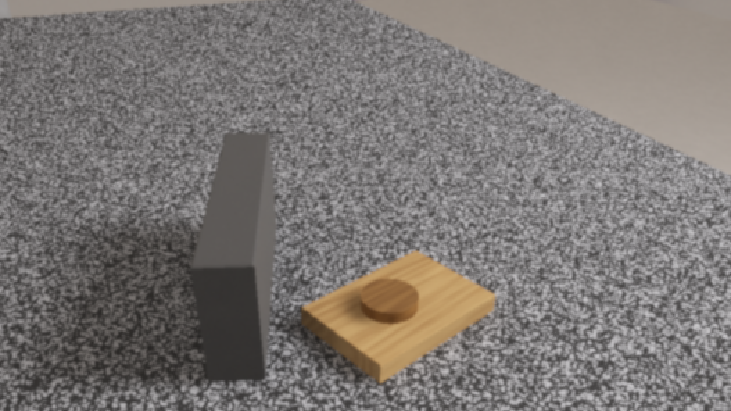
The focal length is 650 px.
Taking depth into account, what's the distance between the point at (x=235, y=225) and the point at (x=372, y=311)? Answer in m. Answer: Approximately 0.078 m
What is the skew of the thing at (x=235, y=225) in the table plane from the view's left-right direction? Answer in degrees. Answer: Approximately 86 degrees
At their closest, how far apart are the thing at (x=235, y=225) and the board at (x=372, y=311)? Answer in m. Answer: Approximately 0.016 m
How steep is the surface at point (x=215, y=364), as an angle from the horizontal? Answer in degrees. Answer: Approximately 90 degrees
